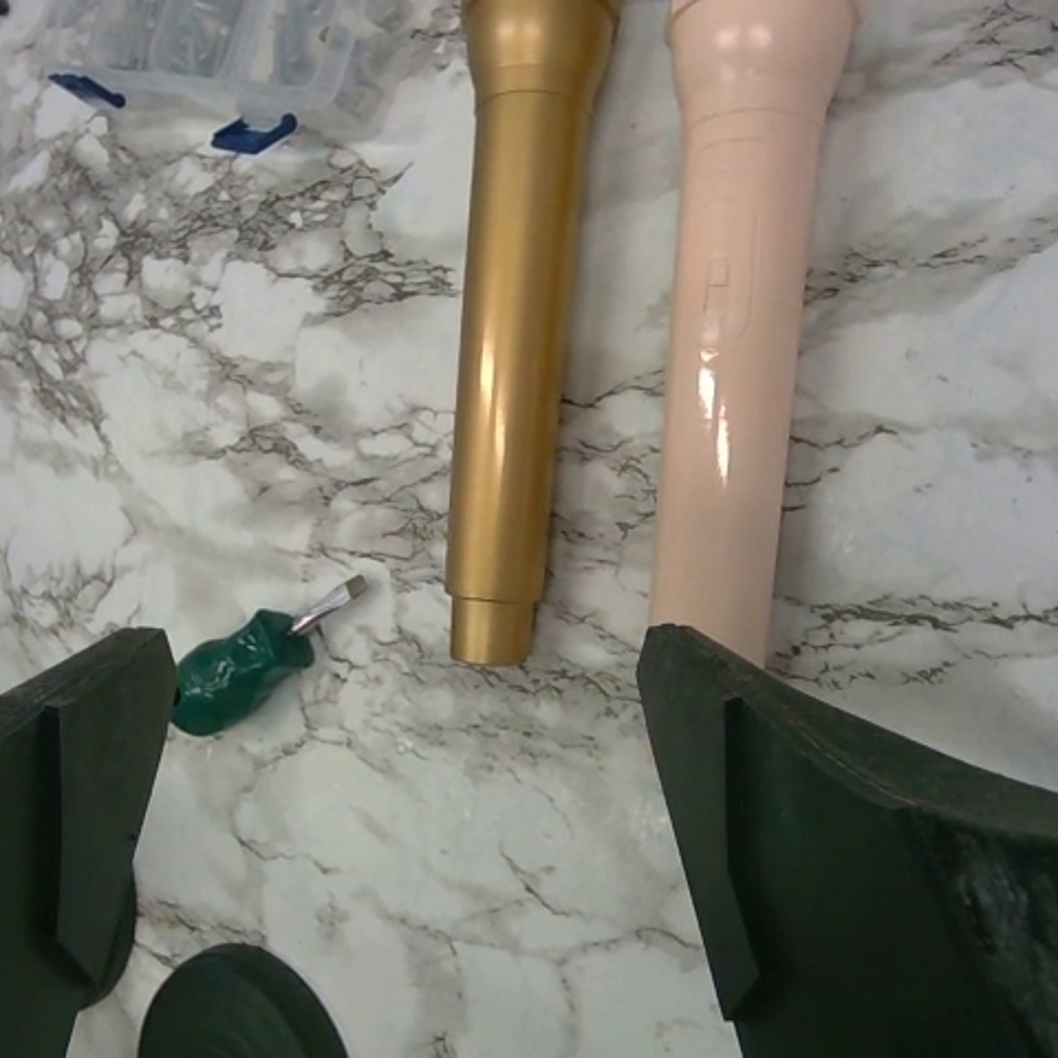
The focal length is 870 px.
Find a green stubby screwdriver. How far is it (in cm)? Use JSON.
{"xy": [230, 673], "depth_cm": 32.1}
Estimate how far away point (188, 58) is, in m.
0.39
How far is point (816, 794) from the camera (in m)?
0.08
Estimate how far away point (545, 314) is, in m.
0.26
